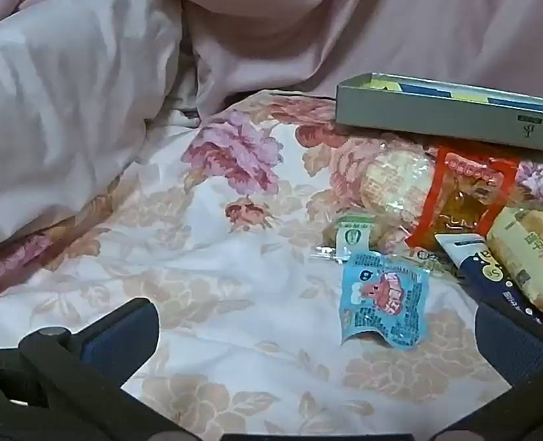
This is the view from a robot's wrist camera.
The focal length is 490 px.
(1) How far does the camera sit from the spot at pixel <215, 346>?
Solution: 267 mm.
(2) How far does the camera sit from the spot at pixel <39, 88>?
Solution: 335 mm.
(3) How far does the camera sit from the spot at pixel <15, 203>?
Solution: 316 mm.
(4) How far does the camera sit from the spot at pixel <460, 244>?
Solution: 366 mm.
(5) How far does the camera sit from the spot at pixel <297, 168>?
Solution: 481 mm.
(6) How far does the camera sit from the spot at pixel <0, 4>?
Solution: 436 mm.
